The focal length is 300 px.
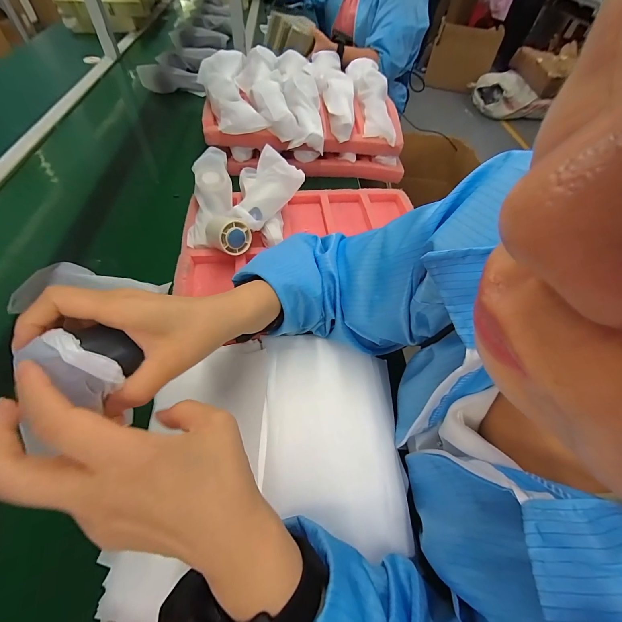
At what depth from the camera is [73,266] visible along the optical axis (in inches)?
16.67

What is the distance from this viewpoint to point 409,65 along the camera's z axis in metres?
1.108

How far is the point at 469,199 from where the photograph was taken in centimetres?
21.3

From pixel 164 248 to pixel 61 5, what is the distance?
927 mm

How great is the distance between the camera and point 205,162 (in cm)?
52.3

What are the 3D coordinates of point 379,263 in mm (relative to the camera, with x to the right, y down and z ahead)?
(70, -49, 308)

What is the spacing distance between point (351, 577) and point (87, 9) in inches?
63.23

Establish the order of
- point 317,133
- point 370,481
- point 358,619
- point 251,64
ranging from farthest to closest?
1. point 251,64
2. point 317,133
3. point 370,481
4. point 358,619

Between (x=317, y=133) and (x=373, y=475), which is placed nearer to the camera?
(x=373, y=475)

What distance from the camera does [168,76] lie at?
0.833m

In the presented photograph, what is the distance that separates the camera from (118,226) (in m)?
0.693

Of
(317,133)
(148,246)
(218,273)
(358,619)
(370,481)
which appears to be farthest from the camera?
(148,246)

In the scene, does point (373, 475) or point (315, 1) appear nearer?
point (373, 475)

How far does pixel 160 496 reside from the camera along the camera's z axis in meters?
0.155

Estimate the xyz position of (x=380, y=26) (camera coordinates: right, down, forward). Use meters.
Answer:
(0.226, -0.928, 0.974)

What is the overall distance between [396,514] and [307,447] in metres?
0.102

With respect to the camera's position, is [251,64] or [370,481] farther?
[251,64]

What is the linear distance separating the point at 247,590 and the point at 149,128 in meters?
1.081

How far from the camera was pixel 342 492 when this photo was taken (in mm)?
288

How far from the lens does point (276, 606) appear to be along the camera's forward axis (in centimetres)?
16.6

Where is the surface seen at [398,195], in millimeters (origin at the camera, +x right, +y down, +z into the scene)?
(180, -238, 616)

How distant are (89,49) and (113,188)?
897mm

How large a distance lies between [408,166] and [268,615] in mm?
1425
